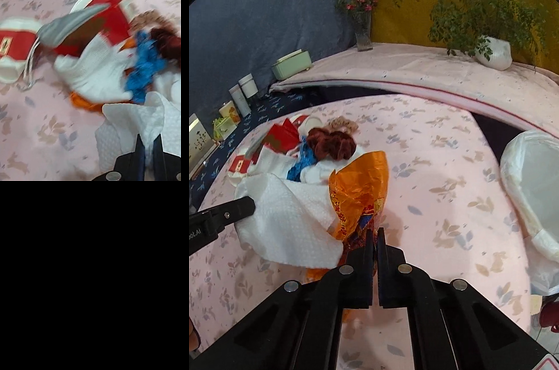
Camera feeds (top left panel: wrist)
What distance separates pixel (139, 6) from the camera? 32.8 cm
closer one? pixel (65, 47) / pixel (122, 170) Pixel (122, 170)
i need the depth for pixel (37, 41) 24.4 cm
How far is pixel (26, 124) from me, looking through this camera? 21.8 cm
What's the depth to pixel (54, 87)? 24.1 cm
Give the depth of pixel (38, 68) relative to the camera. 26.0 cm
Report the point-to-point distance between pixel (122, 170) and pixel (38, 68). 20.5 cm
